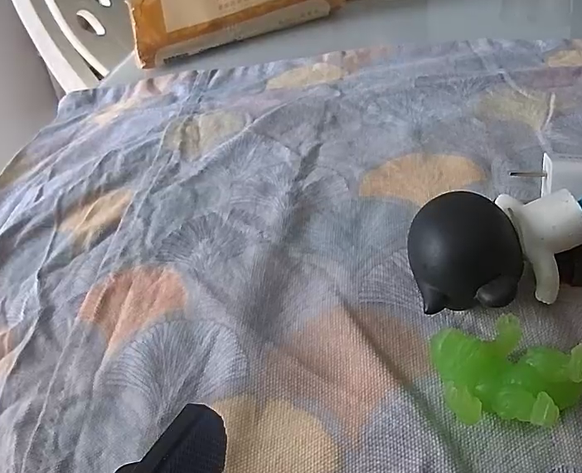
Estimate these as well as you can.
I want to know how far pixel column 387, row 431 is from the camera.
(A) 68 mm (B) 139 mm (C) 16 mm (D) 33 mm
B
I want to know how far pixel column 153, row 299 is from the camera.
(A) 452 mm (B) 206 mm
B
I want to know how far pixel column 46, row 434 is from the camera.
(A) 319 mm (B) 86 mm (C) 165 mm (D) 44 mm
C
